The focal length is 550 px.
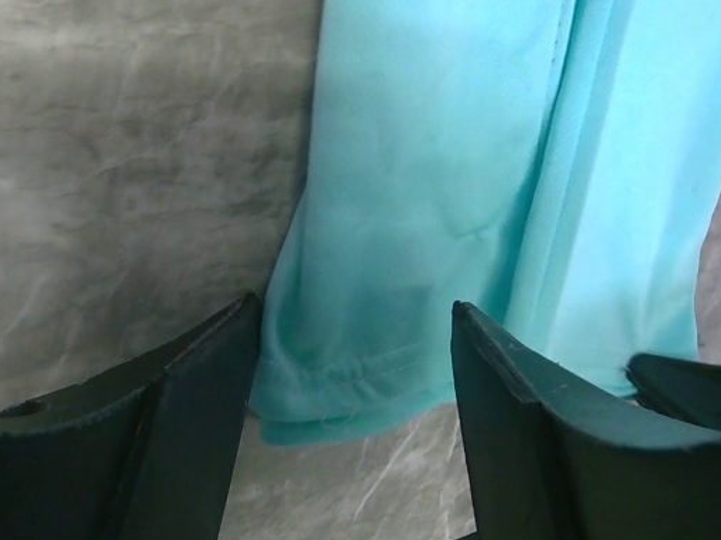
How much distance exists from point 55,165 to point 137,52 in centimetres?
3.0

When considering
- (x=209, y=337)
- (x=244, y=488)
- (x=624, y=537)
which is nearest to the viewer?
(x=624, y=537)

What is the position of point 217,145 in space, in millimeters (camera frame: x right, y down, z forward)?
(-35, -30, 135)

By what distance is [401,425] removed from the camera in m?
0.20

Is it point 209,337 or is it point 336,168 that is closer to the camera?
point 209,337

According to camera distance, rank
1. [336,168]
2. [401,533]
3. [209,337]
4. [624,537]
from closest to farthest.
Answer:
[624,537]
[209,337]
[336,168]
[401,533]

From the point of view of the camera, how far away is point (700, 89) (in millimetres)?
215

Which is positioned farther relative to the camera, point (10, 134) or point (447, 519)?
point (447, 519)

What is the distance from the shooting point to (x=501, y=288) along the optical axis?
7.61 inches

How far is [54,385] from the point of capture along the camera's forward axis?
0.13m

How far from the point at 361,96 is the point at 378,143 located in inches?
0.53

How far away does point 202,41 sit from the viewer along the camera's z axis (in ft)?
0.41

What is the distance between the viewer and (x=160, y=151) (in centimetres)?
12.8

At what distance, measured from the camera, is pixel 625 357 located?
0.775ft

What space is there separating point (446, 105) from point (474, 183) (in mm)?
28

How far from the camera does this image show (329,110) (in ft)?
0.47

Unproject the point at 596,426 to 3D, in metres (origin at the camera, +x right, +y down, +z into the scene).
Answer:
(0.030, 0.020, 0.069)

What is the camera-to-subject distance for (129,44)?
0.12 metres

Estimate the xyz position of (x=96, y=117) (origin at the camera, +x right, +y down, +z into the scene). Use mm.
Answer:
(-57, -33, 120)

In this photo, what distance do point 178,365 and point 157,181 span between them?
2.08 inches

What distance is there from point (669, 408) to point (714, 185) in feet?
0.34

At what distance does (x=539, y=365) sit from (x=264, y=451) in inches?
4.11

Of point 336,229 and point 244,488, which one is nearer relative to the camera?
point 336,229
